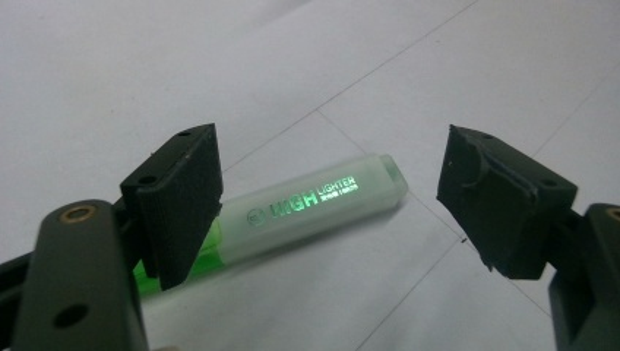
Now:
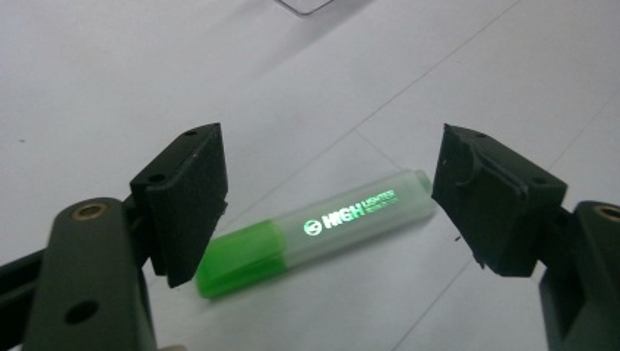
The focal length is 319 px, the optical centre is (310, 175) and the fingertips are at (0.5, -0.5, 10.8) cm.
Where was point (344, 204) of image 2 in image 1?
[296, 190]
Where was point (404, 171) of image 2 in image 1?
[368, 156]
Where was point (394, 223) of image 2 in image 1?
[353, 213]
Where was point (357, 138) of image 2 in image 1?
[320, 118]
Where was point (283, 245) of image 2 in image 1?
[219, 237]
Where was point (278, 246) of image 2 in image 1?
[215, 238]
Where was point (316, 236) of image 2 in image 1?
[259, 227]
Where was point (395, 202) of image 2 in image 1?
[354, 190]
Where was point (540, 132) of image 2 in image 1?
[523, 118]
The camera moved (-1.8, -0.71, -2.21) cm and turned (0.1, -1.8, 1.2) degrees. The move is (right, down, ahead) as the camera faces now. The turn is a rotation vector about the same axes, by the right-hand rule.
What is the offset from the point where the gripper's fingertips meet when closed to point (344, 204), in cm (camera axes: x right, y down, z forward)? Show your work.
In image 1: (296, 190)
Lens distortion: small
Without the rotation = (296, 190) rotated by (-0.1, 1.8, -1.2) degrees = (306, 191)
Shift in x = 306 - 344 = -38 px
Pixels from centre = 306 - 310 = -4 px
Depth = (focal length * move right - pixels from centre * move ahead) / shift = (319 * (-1.8) - (-4) * (-2.21)) / (-38) = (-574.2 - 8.84) / (-38) = -583.04 / (-38) = 15.3 cm
Right of the camera = (x - centre x) * depth / focal length = (344 - 310) * 15.3 / 319 = 1.6 cm
Down from the camera = (y - centre y) * depth / focal length = (204 - 175) * 15.3 / 319 = 1.4 cm
Offset = (right, down, depth) - fingertips = (1.6, 1.4, 15.3) - (0.5, -0.5, 10.8) = (1.1, 1.9, 4.5) cm
Would closing now pinch that exact spot? no
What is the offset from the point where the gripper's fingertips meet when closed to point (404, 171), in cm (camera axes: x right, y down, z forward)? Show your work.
In image 1: (368, 156)
Lens distortion: small
Without the rotation = (368, 156) rotated by (-0.1, 1.8, -1.2) degrees = (378, 155)
Shift in x = 378 - 404 = -26 px
Pixels from centre = 378 - 310 = 68 px
Depth = (focal length * move right - pixels from centre * move ahead) / shift = (319 * (-1.8) - 68 * (-2.21)) / (-26) = (-574.2 - (-150.28)) / (-26) = -423.92 / (-26) = 16.3 cm
Right of the camera = (x - centre x) * depth / focal length = (404 - 310) * 16.3 / 319 = 4.8 cm
Down from the camera = (y - centre y) * depth / focal length = (171 - 175) * 16.3 / 319 = -0.2 cm
Offset = (right, down, depth) - fingertips = (4.8, -0.2, 16.3) - (0.5, -0.5, 10.8) = (4.3, 0.3, 5.5) cm
Would closing now pinch that exact spot? no
